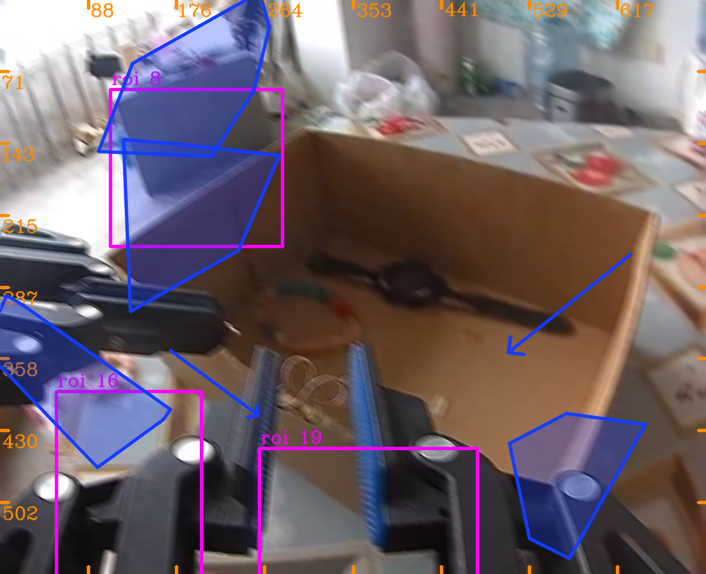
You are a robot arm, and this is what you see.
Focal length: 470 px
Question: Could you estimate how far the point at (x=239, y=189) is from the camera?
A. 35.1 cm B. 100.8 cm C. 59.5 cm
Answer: A.

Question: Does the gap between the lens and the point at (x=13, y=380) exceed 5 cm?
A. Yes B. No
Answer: A.

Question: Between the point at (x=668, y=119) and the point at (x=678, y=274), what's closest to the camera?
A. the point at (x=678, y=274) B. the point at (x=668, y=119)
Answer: A.

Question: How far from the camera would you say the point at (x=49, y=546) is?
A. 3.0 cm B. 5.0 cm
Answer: B.

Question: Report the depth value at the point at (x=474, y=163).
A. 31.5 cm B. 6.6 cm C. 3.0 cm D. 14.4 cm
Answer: A.

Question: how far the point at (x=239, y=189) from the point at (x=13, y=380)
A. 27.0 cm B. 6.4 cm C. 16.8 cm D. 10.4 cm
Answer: A.

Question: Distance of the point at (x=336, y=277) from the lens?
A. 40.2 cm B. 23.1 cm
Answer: A.

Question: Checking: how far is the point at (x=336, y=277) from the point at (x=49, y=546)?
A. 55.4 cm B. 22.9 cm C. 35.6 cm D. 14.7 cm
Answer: C.

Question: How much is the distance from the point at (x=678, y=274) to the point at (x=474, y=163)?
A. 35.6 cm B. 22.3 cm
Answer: B.

